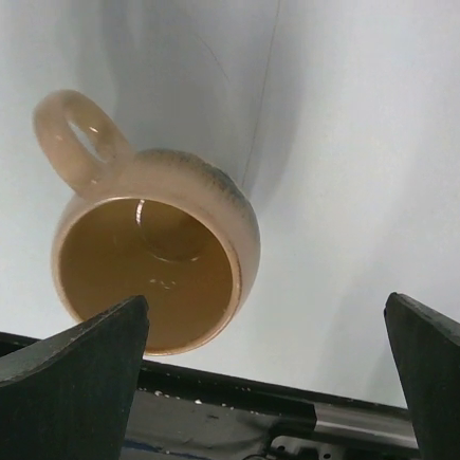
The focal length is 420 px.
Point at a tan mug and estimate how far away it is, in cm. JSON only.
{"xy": [157, 226], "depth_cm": 25.3}
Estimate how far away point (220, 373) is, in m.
0.322
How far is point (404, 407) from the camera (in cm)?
34.4
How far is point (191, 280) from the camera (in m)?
0.240
